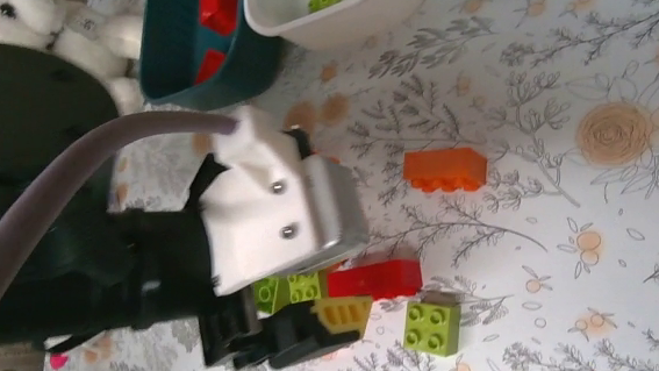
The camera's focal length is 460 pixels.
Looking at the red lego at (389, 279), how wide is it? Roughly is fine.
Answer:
~1 in
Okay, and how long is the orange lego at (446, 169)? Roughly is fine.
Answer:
~2 in
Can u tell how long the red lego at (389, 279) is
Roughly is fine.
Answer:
~3 in
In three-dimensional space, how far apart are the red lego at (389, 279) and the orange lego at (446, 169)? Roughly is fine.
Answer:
~3 in
